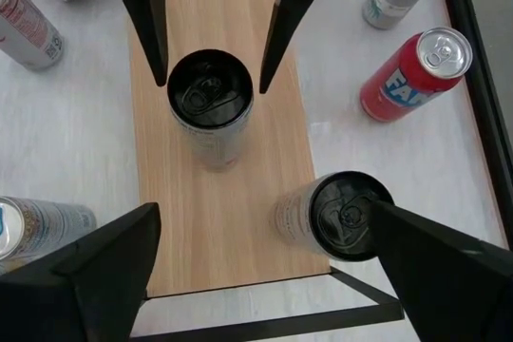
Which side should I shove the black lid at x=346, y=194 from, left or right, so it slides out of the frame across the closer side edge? left
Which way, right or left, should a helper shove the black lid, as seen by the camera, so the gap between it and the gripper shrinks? left
